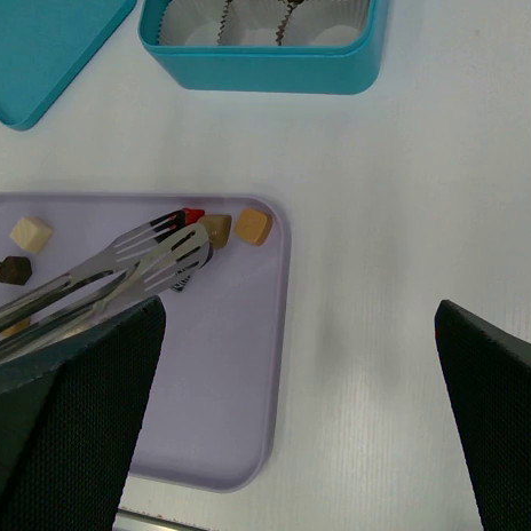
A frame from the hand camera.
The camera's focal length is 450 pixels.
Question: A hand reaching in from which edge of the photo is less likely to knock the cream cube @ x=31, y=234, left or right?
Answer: right

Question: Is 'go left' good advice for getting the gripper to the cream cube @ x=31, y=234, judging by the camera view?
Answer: yes

